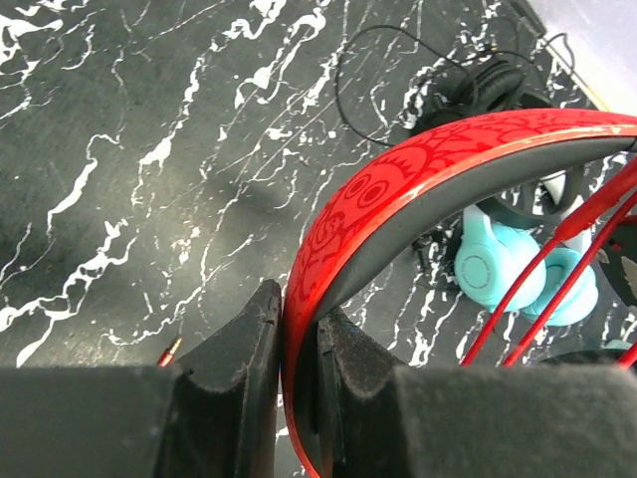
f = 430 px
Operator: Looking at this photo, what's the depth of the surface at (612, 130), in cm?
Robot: Depth: 10.4 cm.
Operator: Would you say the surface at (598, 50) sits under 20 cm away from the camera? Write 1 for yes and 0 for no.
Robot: 0
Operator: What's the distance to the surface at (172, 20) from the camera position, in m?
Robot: It's 0.333 m away.
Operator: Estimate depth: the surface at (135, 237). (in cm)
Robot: 32.7 cm or so.
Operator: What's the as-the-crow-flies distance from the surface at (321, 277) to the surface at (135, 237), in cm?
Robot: That's roughly 26.3 cm.
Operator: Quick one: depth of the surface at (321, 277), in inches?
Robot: 4.2 in from the camera.
